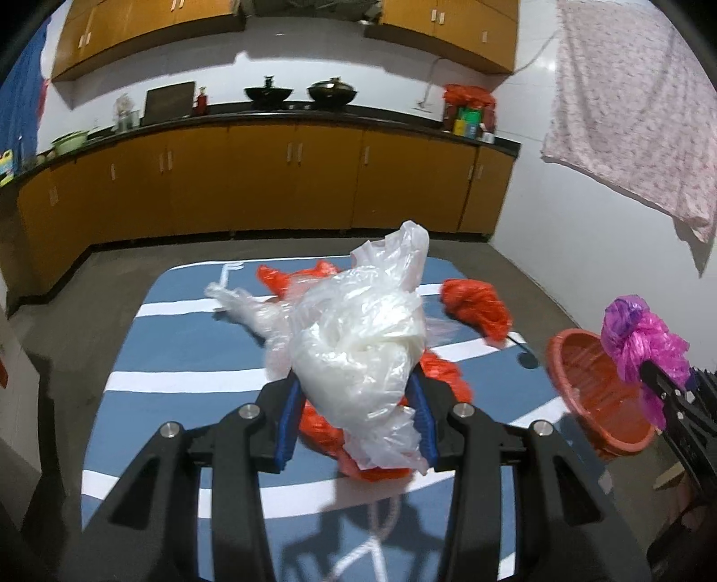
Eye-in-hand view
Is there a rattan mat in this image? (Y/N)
N.
